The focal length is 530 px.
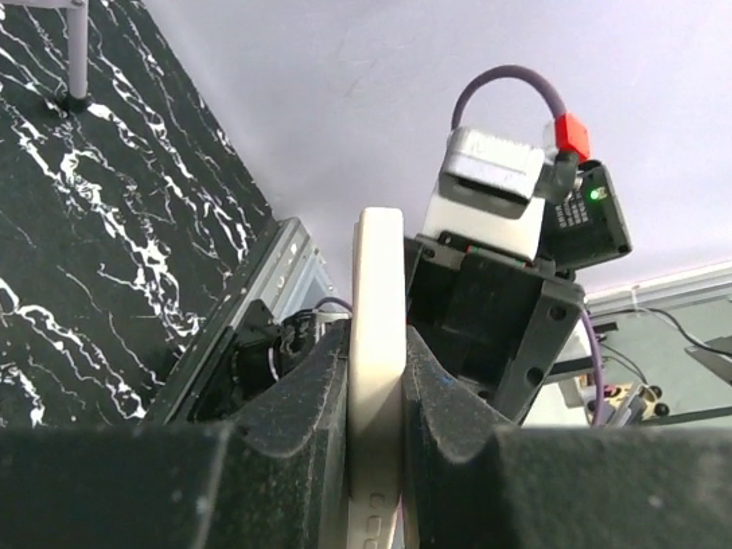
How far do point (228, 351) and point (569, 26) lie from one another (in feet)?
1.747

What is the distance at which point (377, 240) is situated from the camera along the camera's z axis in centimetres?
13.7

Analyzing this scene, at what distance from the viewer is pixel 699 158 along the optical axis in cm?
64.9

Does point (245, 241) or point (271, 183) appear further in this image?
point (271, 183)

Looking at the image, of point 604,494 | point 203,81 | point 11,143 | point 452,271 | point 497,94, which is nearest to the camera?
point 604,494

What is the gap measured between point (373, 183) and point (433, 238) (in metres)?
0.506

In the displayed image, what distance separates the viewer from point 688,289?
2.448 feet

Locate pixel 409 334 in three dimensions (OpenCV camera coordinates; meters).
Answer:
(0.011, 0.015, 0.129)

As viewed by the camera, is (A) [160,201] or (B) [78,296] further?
(A) [160,201]

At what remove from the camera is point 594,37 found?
57.9 cm

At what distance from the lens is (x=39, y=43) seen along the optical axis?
48.9cm

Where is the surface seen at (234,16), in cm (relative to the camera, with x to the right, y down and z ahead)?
(-16.2, -31.8, 64.8)

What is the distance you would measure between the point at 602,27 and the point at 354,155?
1.124 ft

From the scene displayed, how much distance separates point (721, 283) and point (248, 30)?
731mm

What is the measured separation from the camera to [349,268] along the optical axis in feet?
2.890

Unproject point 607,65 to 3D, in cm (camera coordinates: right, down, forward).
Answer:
(28.0, -24.3, 59.6)

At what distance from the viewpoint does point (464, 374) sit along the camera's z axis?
0.909 feet

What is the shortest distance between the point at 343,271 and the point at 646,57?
0.529 meters

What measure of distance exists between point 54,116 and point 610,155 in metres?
0.629

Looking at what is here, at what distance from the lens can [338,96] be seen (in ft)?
2.245

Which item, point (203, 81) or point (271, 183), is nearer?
point (203, 81)

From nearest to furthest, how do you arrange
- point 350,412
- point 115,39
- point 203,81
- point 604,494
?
point 604,494 → point 350,412 → point 115,39 → point 203,81

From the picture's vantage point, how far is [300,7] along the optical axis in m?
0.626
